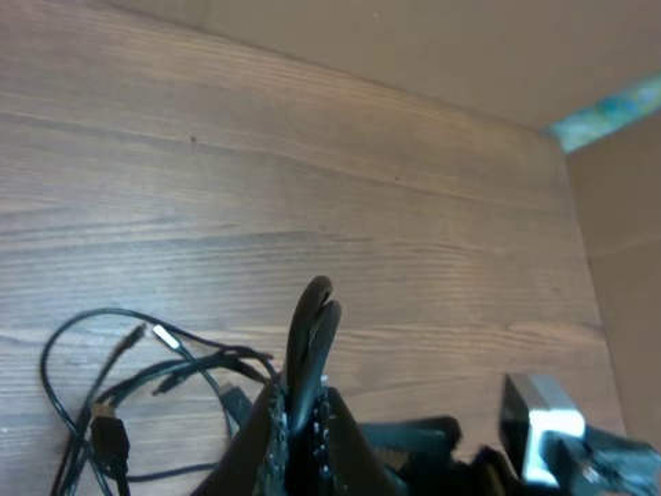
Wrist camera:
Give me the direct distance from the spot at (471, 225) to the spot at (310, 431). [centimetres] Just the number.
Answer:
68.7
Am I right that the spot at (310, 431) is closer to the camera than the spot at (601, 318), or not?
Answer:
Yes.
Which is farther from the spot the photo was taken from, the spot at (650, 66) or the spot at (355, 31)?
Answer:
spot at (650, 66)
